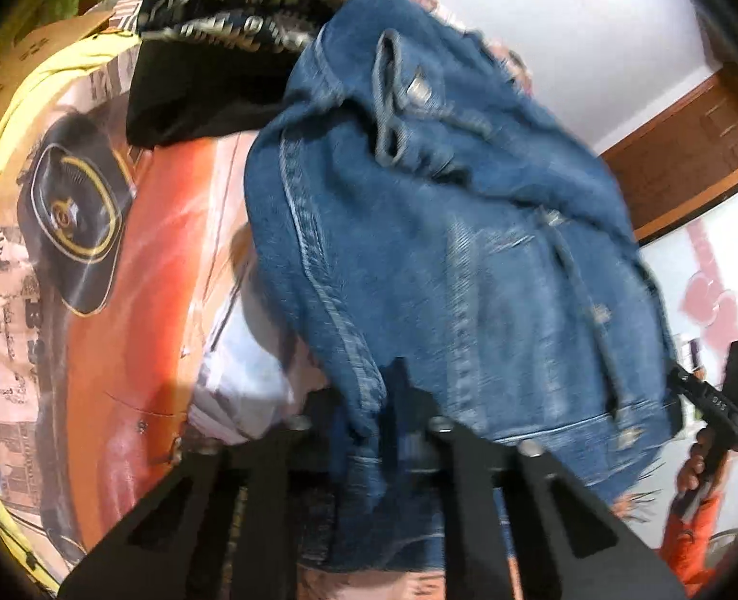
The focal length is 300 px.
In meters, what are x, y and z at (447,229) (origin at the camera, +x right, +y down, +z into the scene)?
(0.042, -0.037, 0.151)

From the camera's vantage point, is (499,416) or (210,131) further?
(210,131)

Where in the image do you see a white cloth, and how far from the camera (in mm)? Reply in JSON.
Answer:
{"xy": [241, 368], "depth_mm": 145}

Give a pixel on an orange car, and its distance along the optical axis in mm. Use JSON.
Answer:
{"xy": [145, 272], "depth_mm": 145}

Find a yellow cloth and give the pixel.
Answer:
(50, 80)

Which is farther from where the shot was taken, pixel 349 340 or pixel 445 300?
pixel 445 300

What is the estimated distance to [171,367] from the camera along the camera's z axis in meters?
0.134

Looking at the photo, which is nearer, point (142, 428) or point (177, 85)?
point (142, 428)

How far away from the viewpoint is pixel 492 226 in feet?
0.567

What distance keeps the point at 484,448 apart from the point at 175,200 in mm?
216

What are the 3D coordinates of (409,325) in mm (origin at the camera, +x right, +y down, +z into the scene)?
(18, 12, 131)

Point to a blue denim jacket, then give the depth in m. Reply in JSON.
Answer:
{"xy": [443, 224], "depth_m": 0.151}

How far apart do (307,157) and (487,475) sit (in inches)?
5.85

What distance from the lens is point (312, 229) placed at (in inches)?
4.88

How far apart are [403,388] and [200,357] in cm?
11.3

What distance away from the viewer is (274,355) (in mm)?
153

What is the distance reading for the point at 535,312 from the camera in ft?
0.516

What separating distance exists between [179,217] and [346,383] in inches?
6.11

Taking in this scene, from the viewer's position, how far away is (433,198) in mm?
158

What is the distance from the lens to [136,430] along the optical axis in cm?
11.2

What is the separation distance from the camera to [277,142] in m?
0.126
